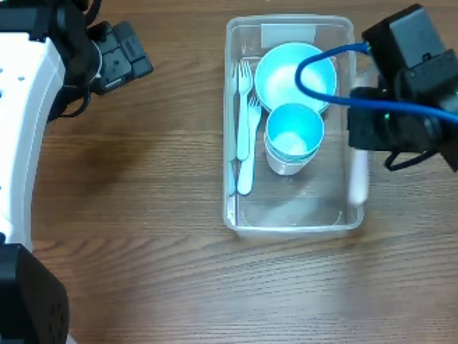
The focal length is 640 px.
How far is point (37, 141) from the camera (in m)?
0.503
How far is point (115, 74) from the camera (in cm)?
70.4
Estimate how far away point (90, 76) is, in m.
0.670
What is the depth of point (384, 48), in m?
0.577
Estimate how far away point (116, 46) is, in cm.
70.8
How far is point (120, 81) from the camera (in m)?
0.715
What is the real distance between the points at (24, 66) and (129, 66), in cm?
21.5
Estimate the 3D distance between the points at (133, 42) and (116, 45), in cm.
2.7
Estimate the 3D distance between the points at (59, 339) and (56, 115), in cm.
30.7
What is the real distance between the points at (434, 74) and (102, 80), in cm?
36.1
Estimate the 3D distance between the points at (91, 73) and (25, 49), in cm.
16.6
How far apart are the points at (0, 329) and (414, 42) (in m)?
0.395
